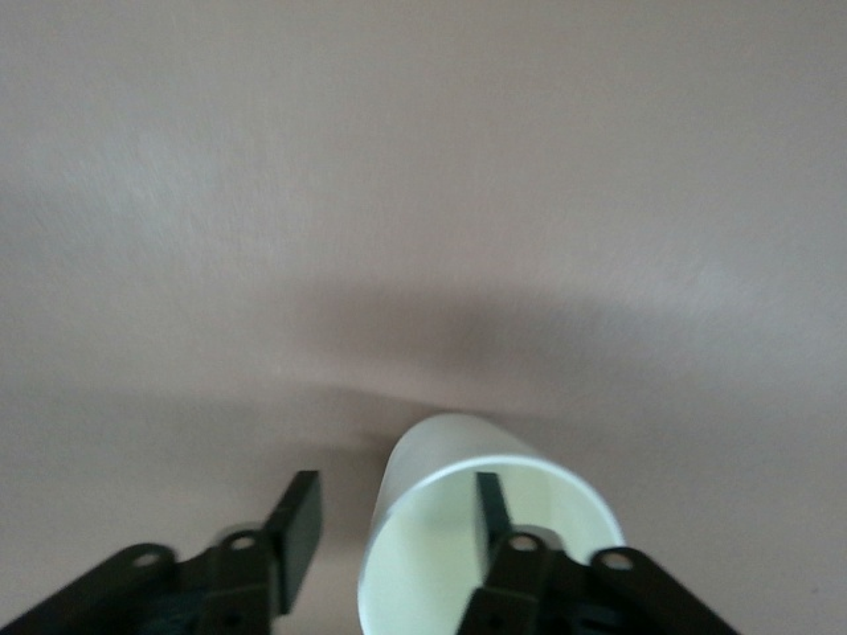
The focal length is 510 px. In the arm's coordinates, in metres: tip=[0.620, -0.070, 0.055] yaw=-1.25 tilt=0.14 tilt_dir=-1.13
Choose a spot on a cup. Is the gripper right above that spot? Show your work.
Cup: pixel (421, 569)
Spot straight below the gripper: (387, 468)
Error right in the picture ~ 0.012 m
Error up in the picture ~ -0.038 m
Picture right, in the arm's axes = (cos(yaw), sin(yaw)) = (cos(-1.25), sin(-1.25)) = (0.315, -0.949)
Picture up, in the arm's axes = (-sin(yaw), cos(yaw)) = (0.949, 0.315)
Move = error right * picture right + error up * picture up = 0.012 * (0.315, -0.949) + (-0.038) * (0.949, 0.315) = (-0.032, -0.023) m
Goal = tip + move = (0.620, -0.070) + (-0.032, -0.023) = (0.588, -0.093) m
Distance to move = sqrt((-0.032)**2 + (-0.023)**2) = 0.039 m
Lined up (within 0.02 m)? 0.039 >= 0.02, so no
